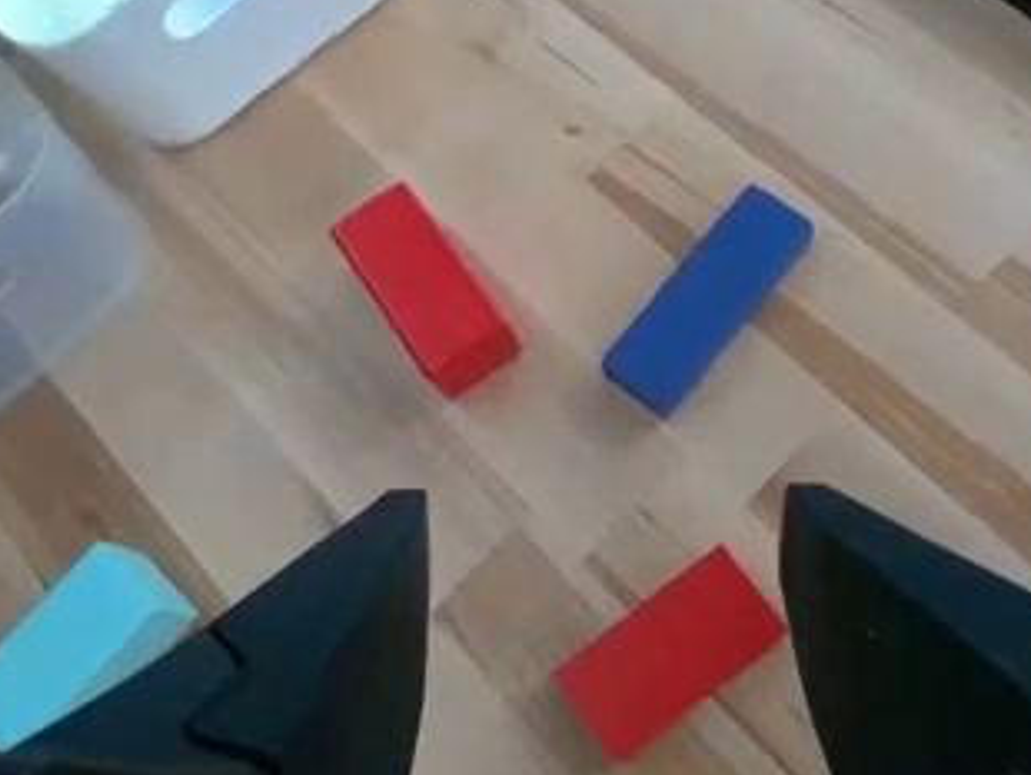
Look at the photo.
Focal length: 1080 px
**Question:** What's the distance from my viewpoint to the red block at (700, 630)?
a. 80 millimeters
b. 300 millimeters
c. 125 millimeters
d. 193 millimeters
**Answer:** b

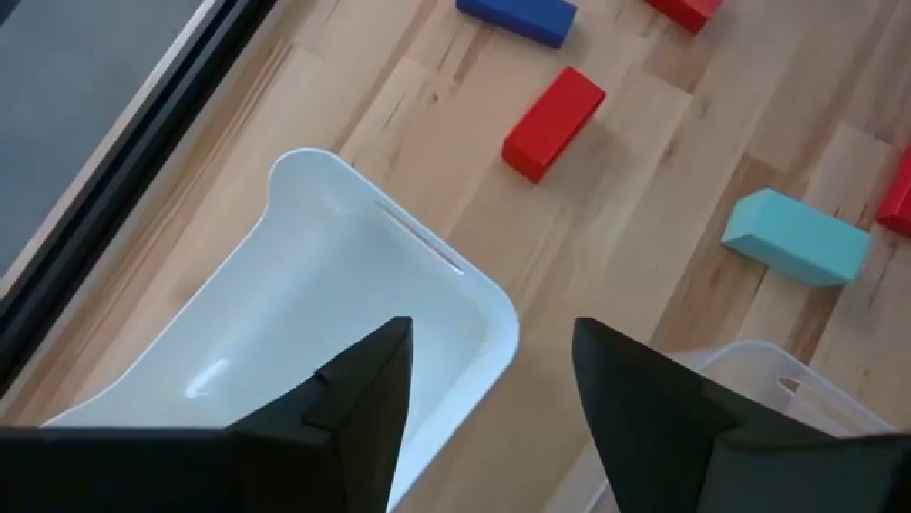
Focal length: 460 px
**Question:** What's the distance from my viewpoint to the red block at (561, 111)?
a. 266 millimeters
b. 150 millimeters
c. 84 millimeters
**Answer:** a

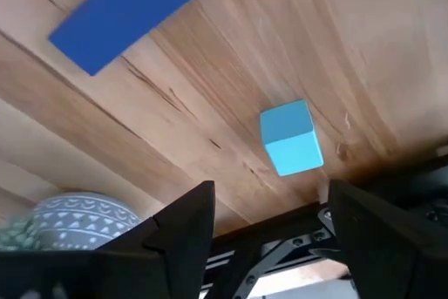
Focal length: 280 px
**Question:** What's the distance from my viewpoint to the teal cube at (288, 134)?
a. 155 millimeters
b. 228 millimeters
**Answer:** a

